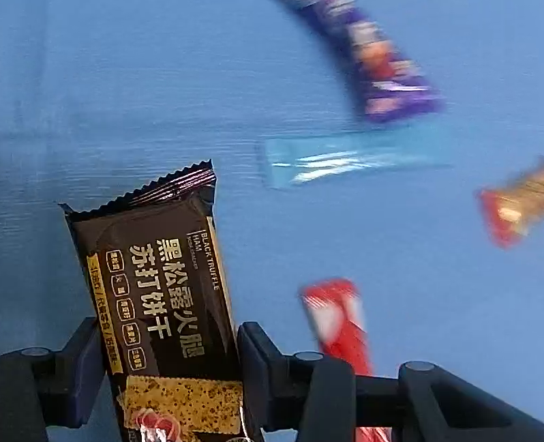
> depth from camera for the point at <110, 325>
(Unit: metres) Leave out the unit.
0.139
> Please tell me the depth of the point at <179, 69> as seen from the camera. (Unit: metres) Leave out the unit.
0.247
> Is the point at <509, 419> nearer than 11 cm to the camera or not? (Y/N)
Y
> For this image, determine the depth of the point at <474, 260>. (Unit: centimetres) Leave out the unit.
24.9
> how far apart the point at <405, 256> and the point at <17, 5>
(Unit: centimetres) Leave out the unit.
24.9
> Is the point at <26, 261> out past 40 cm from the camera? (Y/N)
N
